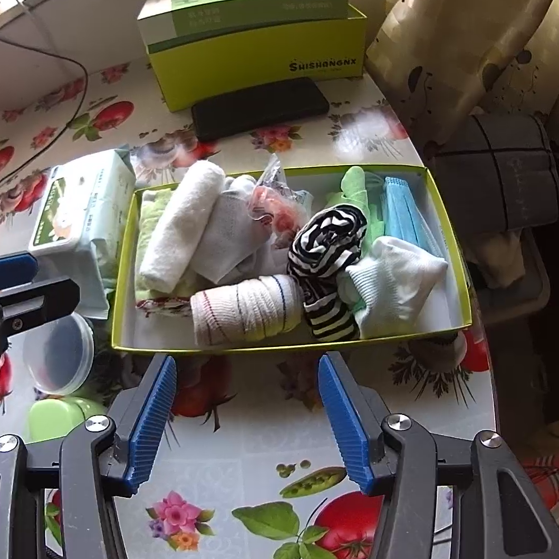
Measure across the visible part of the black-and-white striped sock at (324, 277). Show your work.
True size ≈ 10.1 cm
Opposite edges: (319, 340), (330, 207)
Size in the image = √((330 - 319)² + (340 - 207)²) = 133 px
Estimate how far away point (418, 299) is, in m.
0.198
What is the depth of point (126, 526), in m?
0.209
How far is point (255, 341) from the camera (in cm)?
23.8
